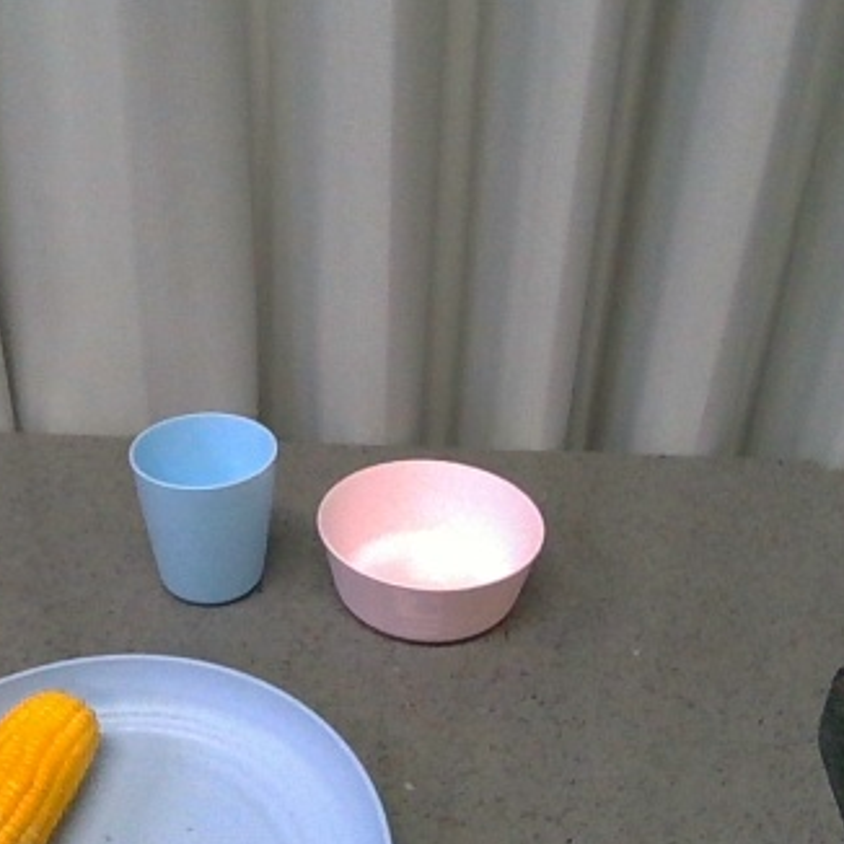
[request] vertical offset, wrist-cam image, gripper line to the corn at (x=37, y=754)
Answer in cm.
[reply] Down 23.6 centimeters.
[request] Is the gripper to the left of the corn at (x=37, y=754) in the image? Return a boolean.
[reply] False
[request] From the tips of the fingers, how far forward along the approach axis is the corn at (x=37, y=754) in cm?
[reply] 22.0 centimeters.
